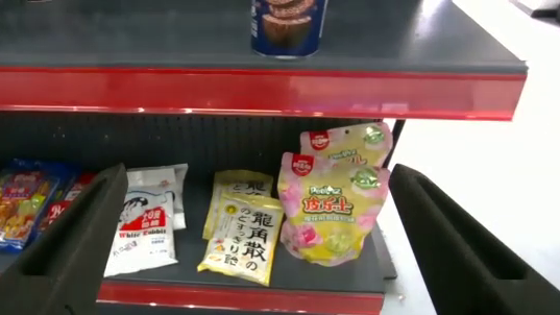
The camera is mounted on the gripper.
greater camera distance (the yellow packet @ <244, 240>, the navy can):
The yellow packet
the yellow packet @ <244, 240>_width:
12.0 centimeters
